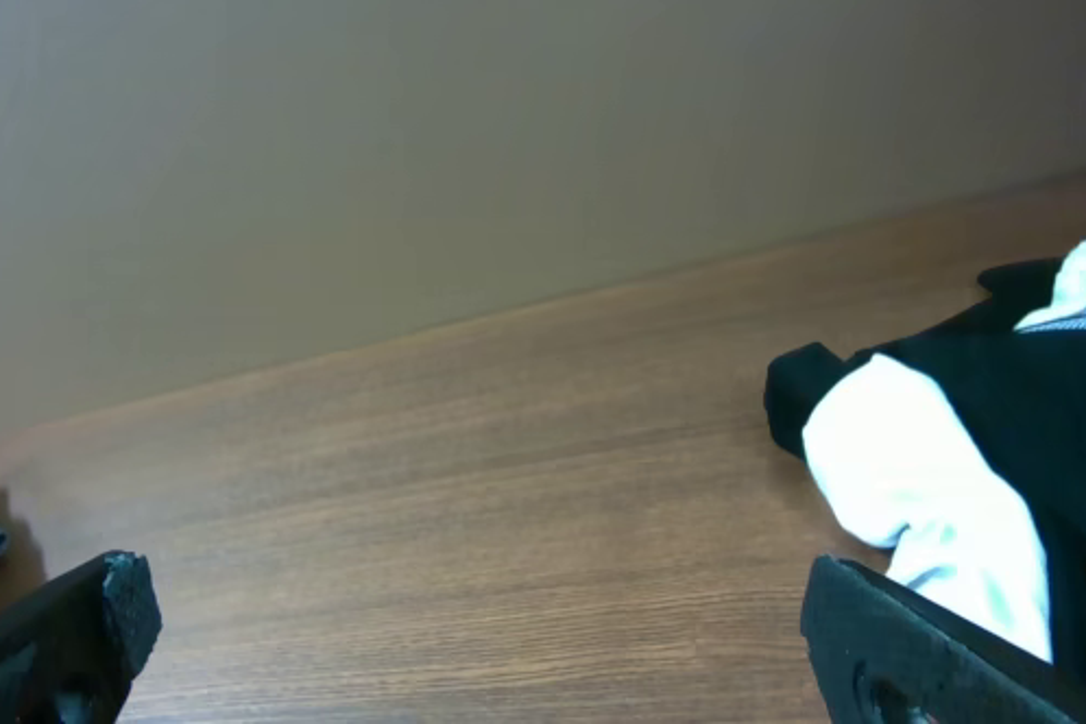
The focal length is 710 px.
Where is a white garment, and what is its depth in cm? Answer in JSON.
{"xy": [919, 498], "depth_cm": 28.3}
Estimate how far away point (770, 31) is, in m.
0.505
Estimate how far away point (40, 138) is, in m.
0.607
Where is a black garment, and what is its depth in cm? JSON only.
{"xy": [1065, 397], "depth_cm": 32.0}
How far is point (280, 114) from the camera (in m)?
0.575
